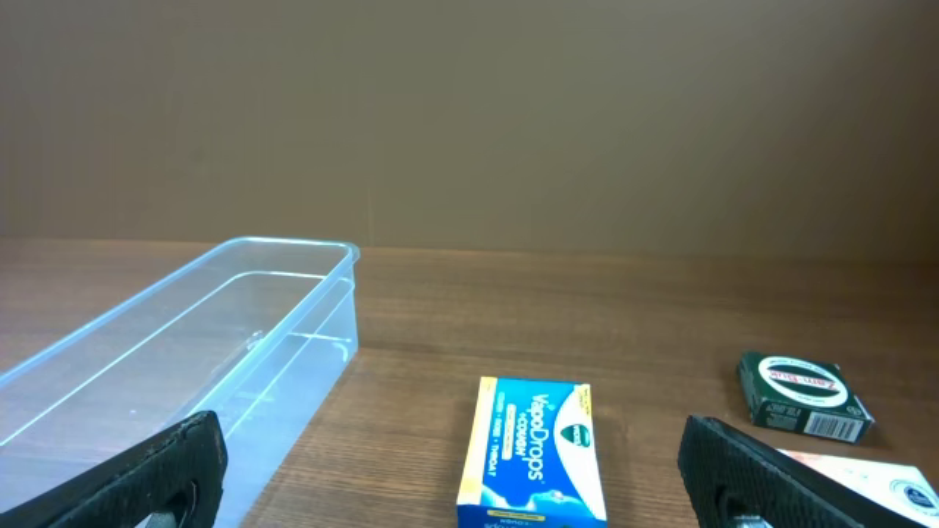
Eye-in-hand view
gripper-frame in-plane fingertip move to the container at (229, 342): 22 cm left; 17 cm down
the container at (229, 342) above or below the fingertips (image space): above
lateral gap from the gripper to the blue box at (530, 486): 4 cm right
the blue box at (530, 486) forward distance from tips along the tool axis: 12 cm
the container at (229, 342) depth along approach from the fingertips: 29 cm
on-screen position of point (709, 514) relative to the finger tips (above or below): below
